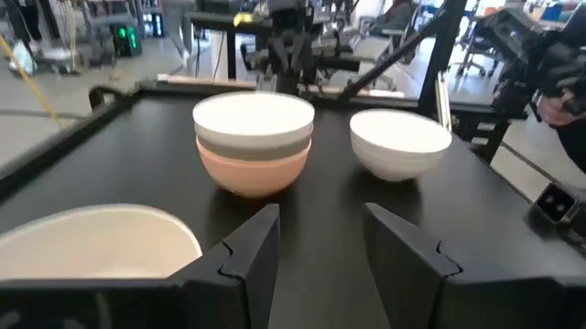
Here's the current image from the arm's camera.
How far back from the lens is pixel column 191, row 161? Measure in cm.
It's roughly 48.5 cm from the lens.

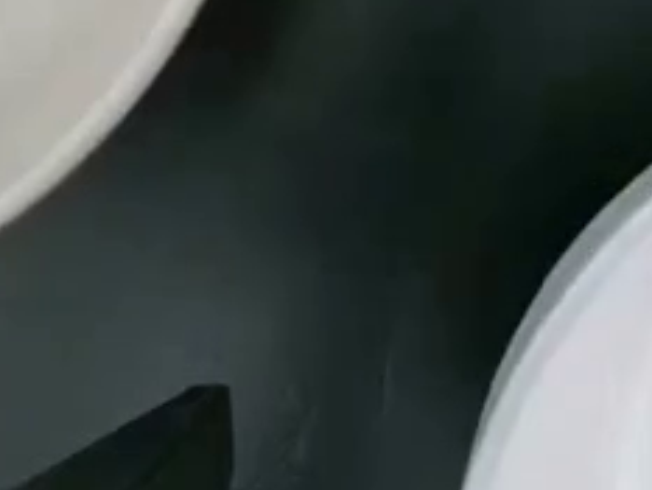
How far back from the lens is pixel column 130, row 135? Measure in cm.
It's roughly 18.6 cm from the lens.

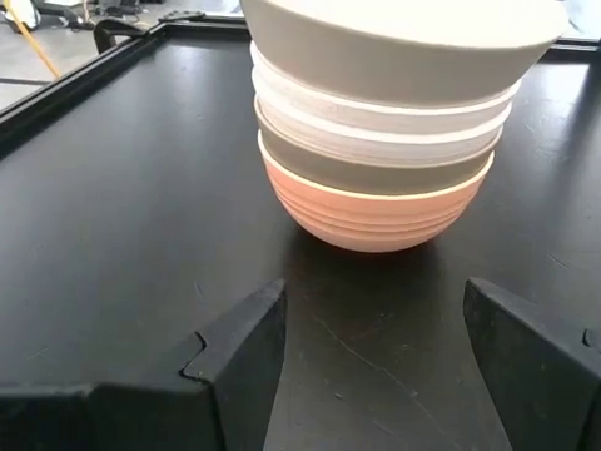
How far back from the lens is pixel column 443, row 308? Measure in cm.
It's roughly 24.8 cm from the lens.

